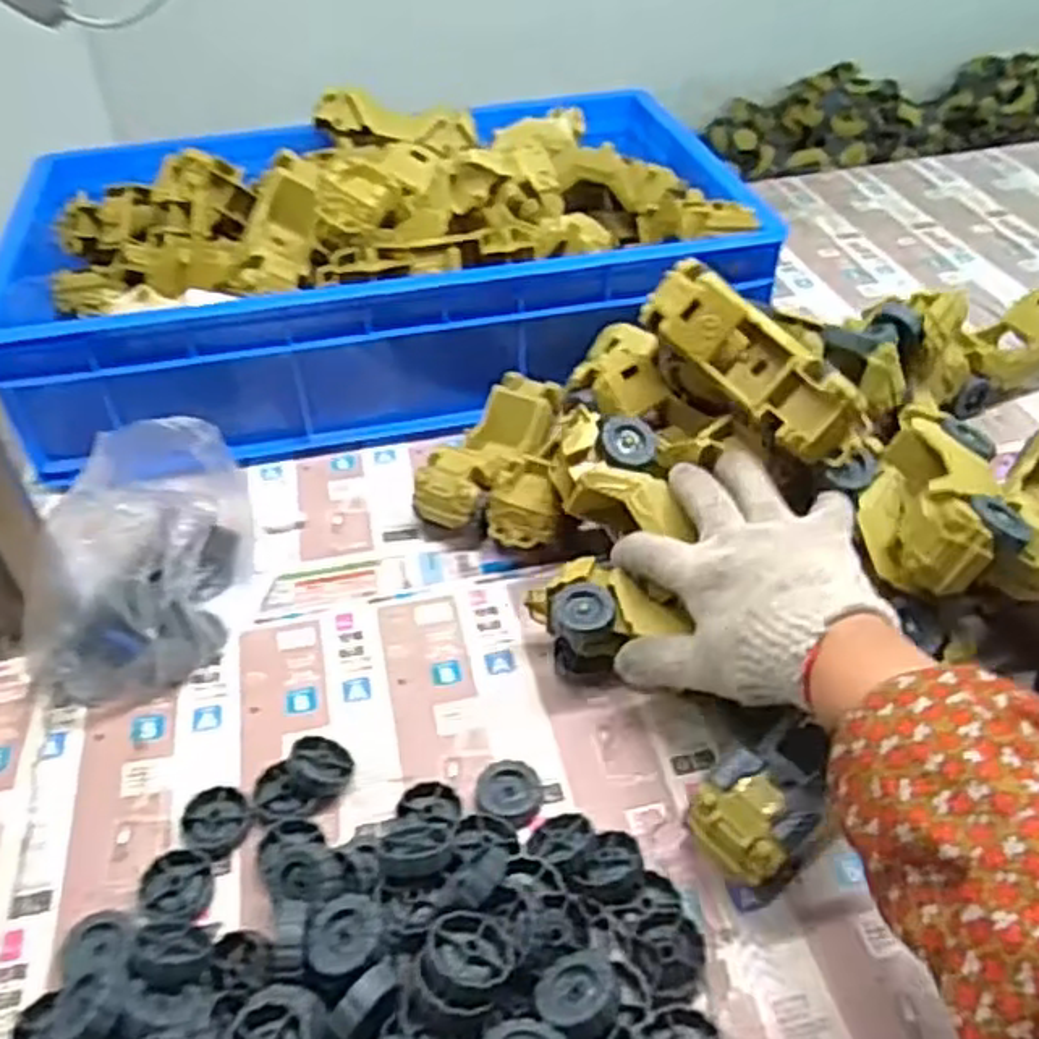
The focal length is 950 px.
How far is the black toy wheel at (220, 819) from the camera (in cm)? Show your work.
Edges: (216, 786), (216, 861)
Actual size ≈ 4.2 cm
Size in the image = 861 - 786 = 75 px
Depth = focal length · actual size / size in the image = 950 · 4.2 / 75 = 53.2 cm
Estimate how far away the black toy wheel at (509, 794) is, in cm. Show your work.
Edges: (474, 794), (544, 794)
Actual size ≈ 4.1 cm
Size in the image = 544 - 474 = 70 px
Depth = focal length · actual size / size in the image = 950 · 4.1 / 70 = 55.6 cm
